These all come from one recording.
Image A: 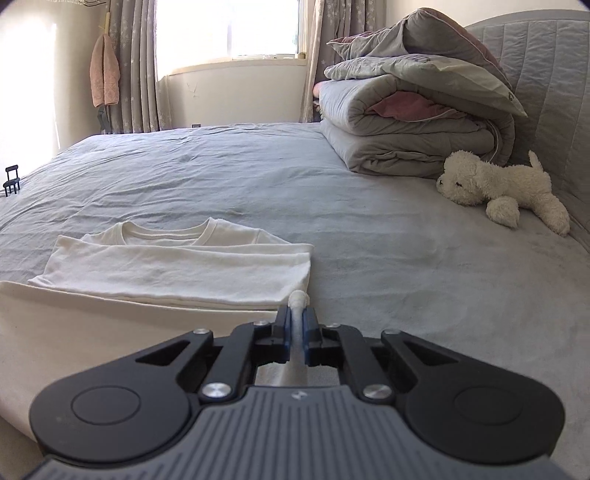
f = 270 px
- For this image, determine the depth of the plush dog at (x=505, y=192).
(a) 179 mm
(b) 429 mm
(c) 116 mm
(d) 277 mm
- (b) 429 mm
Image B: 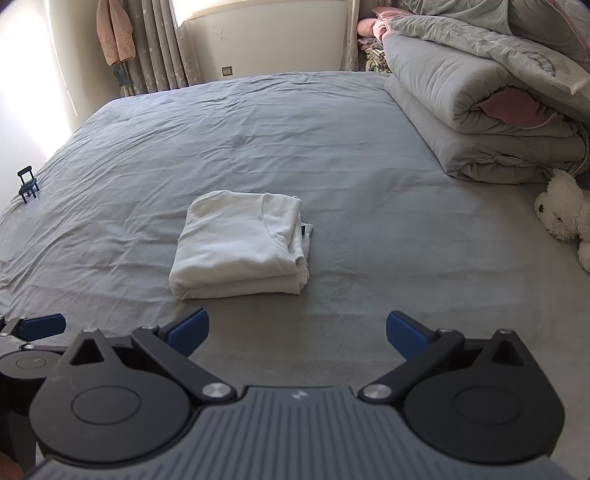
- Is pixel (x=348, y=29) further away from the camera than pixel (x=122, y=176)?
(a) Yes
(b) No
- (a) Yes
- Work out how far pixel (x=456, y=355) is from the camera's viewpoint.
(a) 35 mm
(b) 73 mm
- (b) 73 mm
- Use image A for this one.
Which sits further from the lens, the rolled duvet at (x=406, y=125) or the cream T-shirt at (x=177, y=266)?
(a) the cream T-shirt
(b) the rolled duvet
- (b) the rolled duvet
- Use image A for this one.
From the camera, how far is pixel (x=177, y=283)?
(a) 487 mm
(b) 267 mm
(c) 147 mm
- (b) 267 mm
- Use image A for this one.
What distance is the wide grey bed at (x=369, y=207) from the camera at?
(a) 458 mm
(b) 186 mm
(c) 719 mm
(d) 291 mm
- (a) 458 mm
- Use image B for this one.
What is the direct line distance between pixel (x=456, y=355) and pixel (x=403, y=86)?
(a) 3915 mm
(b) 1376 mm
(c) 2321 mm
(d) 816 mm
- (d) 816 mm
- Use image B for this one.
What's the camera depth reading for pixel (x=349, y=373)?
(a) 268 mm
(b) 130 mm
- (a) 268 mm
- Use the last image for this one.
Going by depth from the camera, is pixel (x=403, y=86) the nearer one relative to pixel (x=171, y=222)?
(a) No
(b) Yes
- (a) No
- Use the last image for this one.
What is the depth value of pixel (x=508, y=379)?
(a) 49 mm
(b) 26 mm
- (a) 49 mm
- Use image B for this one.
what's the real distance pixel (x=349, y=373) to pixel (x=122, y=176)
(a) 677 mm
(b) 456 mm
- (a) 677 mm
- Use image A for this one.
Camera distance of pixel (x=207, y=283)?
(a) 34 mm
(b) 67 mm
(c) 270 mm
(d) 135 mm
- (c) 270 mm
